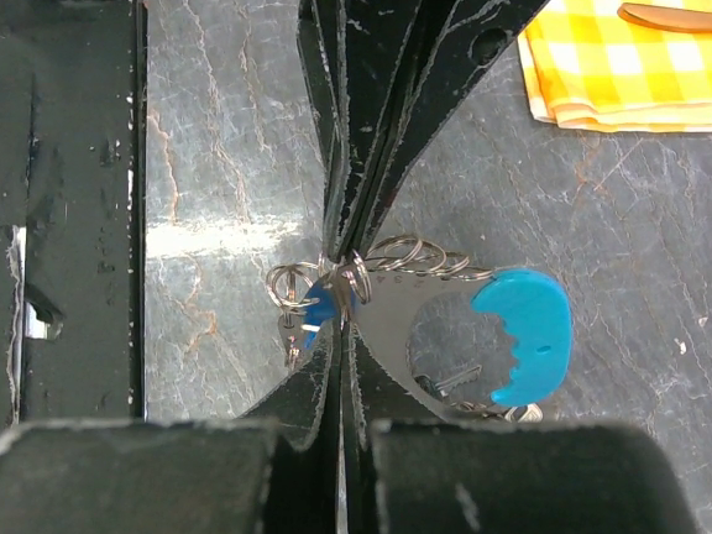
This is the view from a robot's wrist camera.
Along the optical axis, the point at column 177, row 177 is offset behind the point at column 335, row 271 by 149 millimetres.
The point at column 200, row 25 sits 329 millimetres from the camera.
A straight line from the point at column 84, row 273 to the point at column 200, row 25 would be 184 millimetres long.
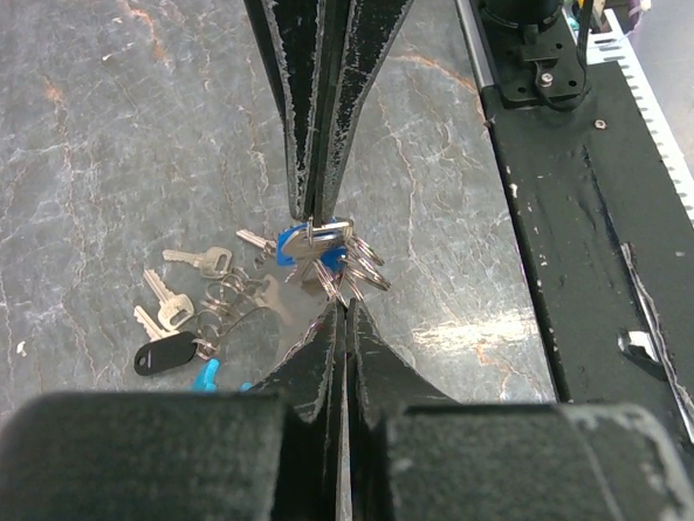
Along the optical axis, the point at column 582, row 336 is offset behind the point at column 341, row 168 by 166 millimetres.
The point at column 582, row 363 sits 281 millimetres from the camera.
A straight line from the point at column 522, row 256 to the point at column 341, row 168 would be 231 millimetres long.
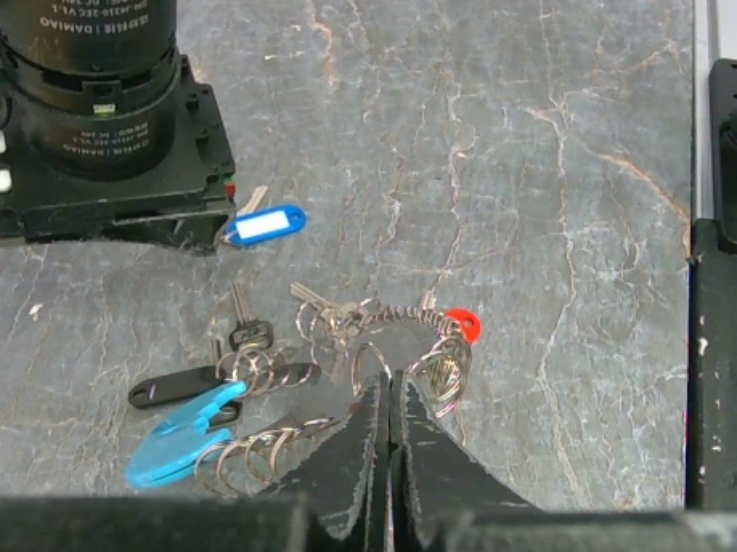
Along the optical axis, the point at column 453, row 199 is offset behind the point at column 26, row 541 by 368 millimetres.
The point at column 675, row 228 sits 380 millimetres from the camera.
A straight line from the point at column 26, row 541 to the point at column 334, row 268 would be 335 millimetres long.
